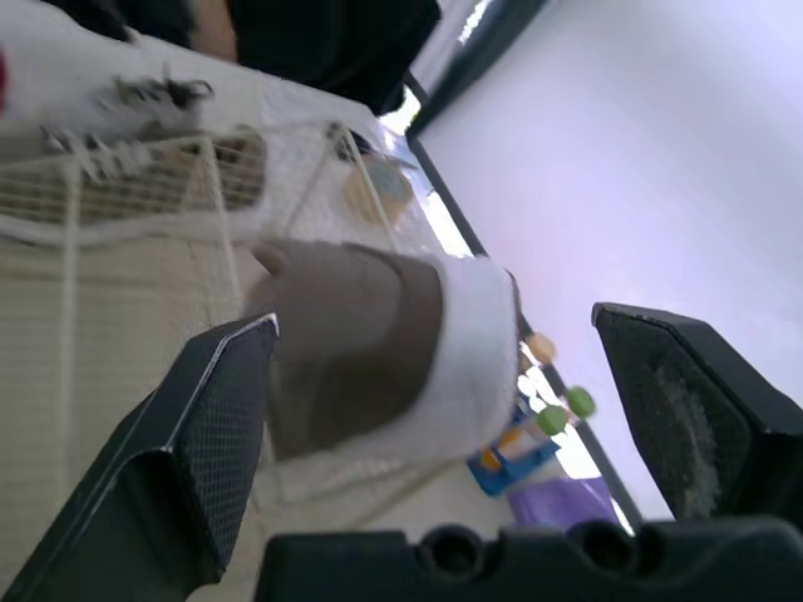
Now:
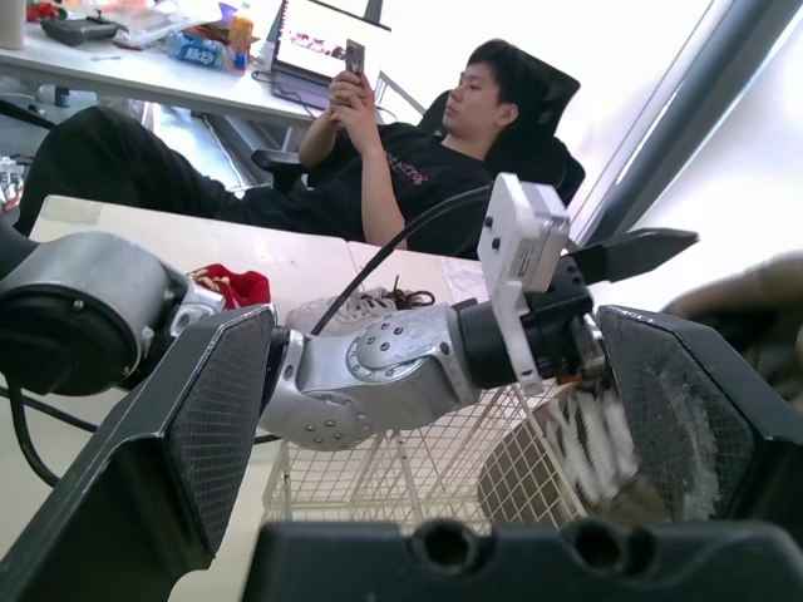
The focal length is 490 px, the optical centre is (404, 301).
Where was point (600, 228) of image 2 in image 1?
[451, 77]
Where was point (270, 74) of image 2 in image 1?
out of view
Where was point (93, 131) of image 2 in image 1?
out of view
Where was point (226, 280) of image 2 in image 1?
out of view
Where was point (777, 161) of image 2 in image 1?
[609, 23]
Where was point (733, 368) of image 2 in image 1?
on the gripper
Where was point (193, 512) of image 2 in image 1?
on the gripper
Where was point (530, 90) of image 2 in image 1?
out of view
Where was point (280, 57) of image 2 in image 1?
out of view
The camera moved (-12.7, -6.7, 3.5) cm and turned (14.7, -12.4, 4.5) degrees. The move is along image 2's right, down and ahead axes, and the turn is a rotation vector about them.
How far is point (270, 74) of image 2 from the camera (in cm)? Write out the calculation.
Match in image 1: out of view, so can't triangulate
Depth by eye ≈ 135.7 cm
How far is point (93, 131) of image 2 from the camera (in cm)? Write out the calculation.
Match in image 1: out of view, so can't triangulate
Depth by eye ≈ 87.5 cm
